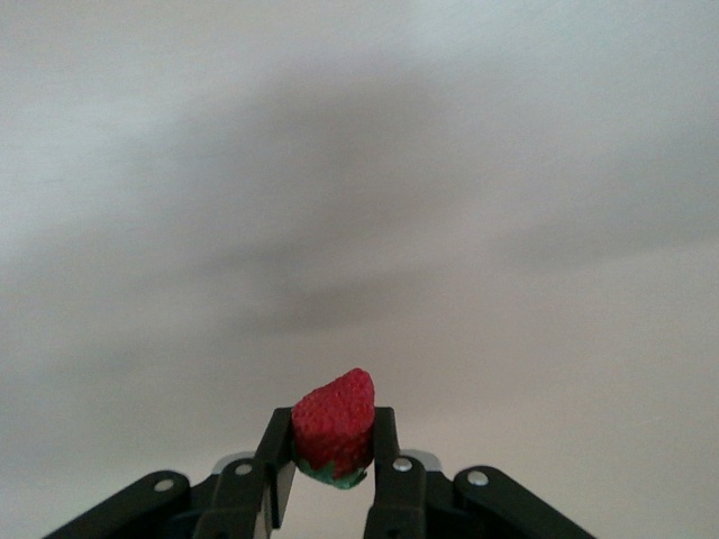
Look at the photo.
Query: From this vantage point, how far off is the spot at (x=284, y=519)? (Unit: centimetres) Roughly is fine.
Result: About 40 centimetres
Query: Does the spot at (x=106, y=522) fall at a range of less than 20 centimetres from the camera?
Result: Yes
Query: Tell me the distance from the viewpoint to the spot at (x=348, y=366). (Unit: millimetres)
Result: About 317 millimetres
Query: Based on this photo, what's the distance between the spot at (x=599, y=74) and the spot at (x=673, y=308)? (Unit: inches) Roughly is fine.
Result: About 6 inches
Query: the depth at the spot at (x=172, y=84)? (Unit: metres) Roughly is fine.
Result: About 0.24 metres
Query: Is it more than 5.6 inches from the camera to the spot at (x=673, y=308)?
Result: Yes
